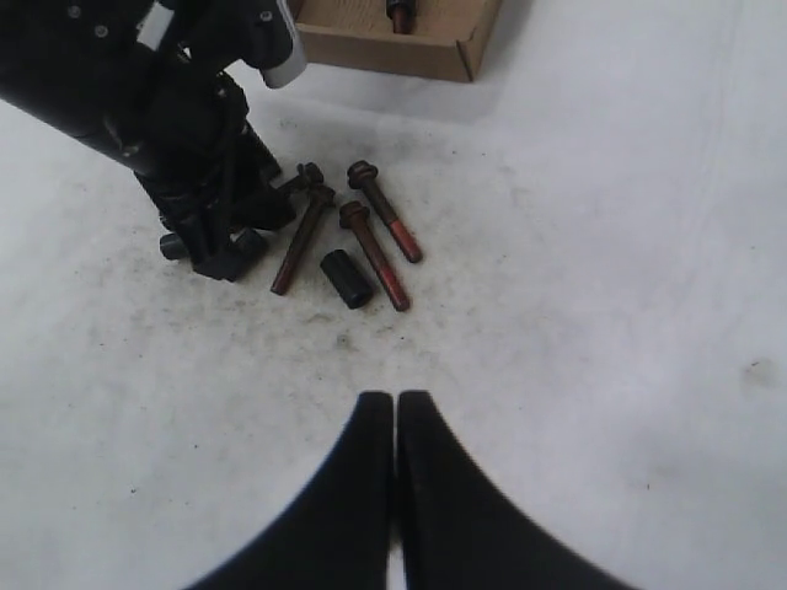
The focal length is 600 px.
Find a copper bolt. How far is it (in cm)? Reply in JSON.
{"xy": [321, 196], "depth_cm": 37.5}
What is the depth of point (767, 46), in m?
0.332
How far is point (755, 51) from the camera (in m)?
0.333
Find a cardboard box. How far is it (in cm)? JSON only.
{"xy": [346, 33], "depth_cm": 37.6}
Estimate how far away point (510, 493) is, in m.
0.302
